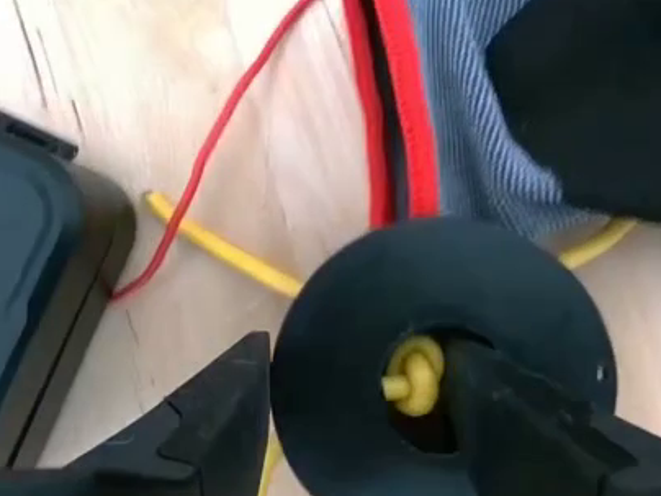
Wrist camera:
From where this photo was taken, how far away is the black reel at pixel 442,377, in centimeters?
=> 10.4 centimeters
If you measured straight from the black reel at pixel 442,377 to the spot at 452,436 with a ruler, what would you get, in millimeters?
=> 11 millimeters
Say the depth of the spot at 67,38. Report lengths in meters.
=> 0.138 meters
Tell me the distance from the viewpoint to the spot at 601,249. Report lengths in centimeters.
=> 13.2 centimeters
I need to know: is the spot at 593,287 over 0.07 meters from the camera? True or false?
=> True
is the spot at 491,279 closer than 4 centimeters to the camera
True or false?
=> False
